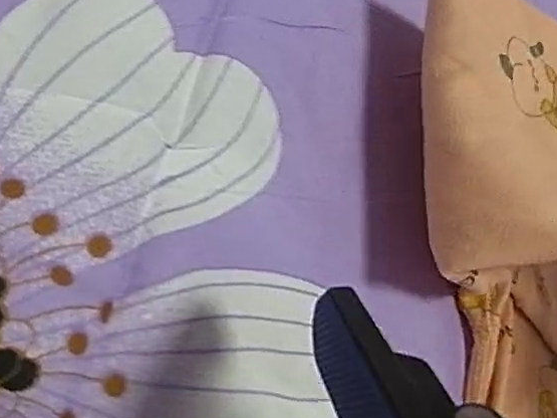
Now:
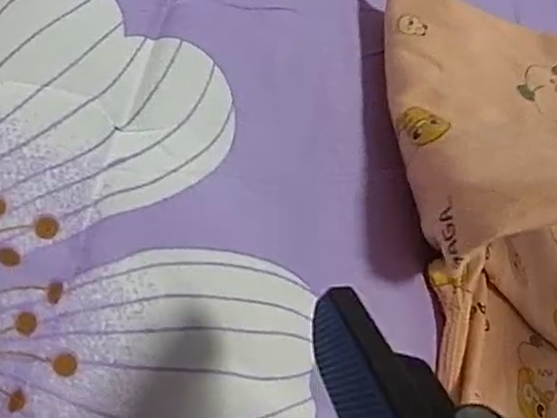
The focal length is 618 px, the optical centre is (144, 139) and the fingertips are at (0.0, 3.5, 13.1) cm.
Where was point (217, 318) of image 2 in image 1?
[260, 338]
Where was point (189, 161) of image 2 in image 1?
[237, 180]
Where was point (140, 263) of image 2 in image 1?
[189, 283]
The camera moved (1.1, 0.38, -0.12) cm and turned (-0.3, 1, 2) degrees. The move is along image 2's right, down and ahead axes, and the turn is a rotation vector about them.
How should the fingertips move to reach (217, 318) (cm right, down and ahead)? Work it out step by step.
Match in image 1: (260, 338)
Lens distortion: too large to triangulate
Depth by eye ≈ 15.9 cm
Right of the camera ≈ 2.0 cm
Down from the camera ≈ 4.7 cm
From the fingertips = (right, down, depth) - fingertips = (2.0, 4.7, 15.9) - (0.0, 3.5, 13.1) = (2.0, 1.2, 2.8) cm
Between the fingers? no
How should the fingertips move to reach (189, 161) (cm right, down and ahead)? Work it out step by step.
Match in image 1: (237, 180)
Lens distortion: small
With the camera's turn undone = (237, 180) rotated by (0.3, -1, -2) degrees = (227, 174)
Parallax in x = 227 - 189 = 38 px
Pixels from centre = 227 - 144 = 83 px
Depth = (focal length · move right - pixels from centre · move ahead) / parallax = (618 · 1.1 - 83 · (-0.12)) / 38 = (679.8 - (-9.96)) / 38 = 689.76 / 38 = 18.2 cm
Right of the camera = (x - centre x) · depth / focal length = (189 - 144) · 18.2 / 618 = 1.3 cm
Down from the camera = (y - centre y) · depth / focal length = (161 - 139) · 18.2 / 618 = 0.6 cm
From the fingertips = (right, down, depth) - fingertips = (1.3, 0.6, 18.2) - (0.0, 3.5, 13.1) = (1.3, -2.9, 5.1) cm
Between the fingers? no
